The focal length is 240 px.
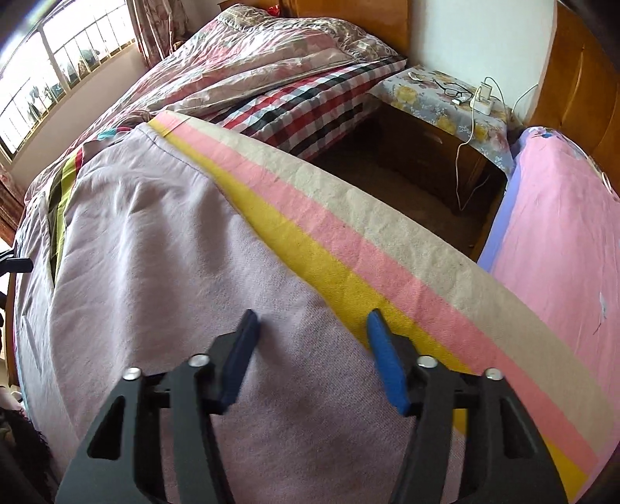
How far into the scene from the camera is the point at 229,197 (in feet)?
0.596

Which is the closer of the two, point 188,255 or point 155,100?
point 188,255

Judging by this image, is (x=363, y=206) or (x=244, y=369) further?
(x=363, y=206)

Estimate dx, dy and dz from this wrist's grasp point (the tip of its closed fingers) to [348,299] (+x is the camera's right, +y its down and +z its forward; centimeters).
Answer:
(2.0, -1.2, 0.5)

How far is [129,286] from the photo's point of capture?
5.02 inches

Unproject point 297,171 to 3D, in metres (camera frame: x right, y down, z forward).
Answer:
(-0.012, -0.068, 0.184)

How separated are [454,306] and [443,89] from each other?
0.920m

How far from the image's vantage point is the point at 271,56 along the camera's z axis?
26.22 inches

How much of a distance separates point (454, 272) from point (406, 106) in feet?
2.580

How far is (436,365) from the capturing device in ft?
0.229

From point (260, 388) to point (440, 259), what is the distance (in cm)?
12.8

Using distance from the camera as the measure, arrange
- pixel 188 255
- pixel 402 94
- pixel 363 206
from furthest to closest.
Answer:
pixel 402 94 > pixel 363 206 > pixel 188 255

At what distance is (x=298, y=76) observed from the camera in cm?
67.2

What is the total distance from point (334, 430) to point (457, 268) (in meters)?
0.118

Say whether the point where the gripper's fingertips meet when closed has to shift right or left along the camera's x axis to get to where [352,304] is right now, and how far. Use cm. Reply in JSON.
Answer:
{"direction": "right", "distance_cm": 2.2}

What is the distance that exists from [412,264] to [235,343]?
0.110m

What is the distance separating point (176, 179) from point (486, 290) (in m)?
0.256

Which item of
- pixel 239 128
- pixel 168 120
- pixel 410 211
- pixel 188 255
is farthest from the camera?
pixel 410 211

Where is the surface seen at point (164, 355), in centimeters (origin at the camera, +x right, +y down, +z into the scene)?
(-8.2, 5.5, 10.6)

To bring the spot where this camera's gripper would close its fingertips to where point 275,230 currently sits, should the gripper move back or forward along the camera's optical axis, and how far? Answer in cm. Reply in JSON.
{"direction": "forward", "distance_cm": 3.2}

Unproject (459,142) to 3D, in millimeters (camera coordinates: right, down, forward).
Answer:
(507, -392, 640)

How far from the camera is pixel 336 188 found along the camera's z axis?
17.1 centimetres

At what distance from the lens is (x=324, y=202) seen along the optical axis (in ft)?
0.546

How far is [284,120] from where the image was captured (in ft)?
1.980

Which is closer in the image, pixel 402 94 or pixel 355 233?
pixel 355 233

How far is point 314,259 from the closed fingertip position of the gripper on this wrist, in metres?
0.039

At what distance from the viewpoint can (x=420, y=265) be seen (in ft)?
0.451
